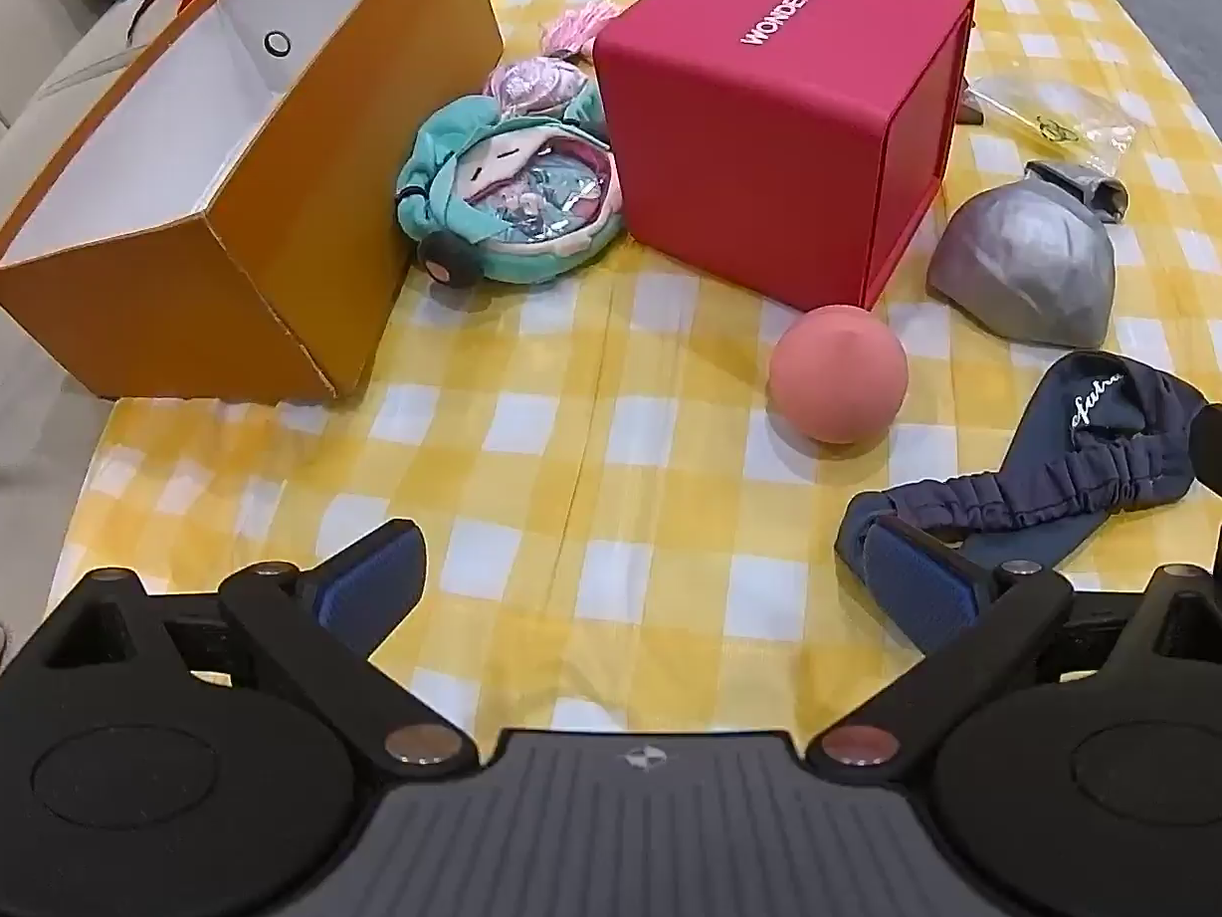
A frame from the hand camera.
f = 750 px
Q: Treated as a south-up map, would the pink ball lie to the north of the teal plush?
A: yes
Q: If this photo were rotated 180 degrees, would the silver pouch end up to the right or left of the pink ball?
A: left
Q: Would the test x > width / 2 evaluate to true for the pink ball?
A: yes
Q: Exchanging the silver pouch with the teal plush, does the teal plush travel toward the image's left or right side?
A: right
